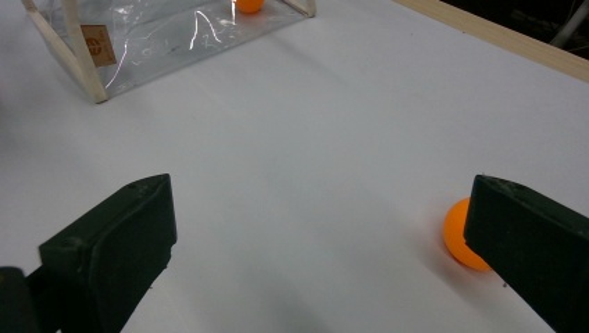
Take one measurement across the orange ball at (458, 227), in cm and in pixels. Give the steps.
True size: about 3.3 cm
Opposite edges: (452, 207), (471, 266)
Size in pixels = sqrt((471 - 452)^2 + (266 - 207)^2) = 62 px
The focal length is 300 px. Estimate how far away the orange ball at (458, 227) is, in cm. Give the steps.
Depth = focal length * true size / size in pixels = 300 * 3.3 / 62 = 16.0 cm
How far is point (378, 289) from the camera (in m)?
0.16
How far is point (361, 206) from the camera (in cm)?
19.5
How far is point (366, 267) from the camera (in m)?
0.17
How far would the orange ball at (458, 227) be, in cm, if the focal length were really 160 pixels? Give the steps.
Depth = focal length * true size / size in pixels = 160 * 3.3 / 62 = 8.5 cm
